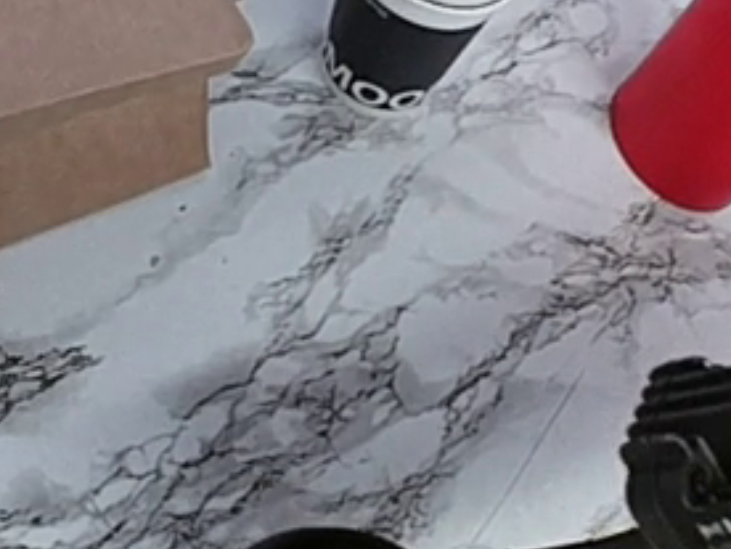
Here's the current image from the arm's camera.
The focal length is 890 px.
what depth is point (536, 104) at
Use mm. Approximately 527 millimeters
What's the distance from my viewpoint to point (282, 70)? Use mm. Approximately 484 millimeters
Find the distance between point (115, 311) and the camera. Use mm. Approximately 400 millimeters
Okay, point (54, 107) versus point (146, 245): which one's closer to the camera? Point (54, 107)
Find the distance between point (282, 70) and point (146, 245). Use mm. Approximately 132 millimeters
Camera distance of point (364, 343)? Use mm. Approximately 429 millimeters
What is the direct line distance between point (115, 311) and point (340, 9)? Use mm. Approximately 185 millimeters
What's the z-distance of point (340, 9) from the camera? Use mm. Approximately 435 millimeters
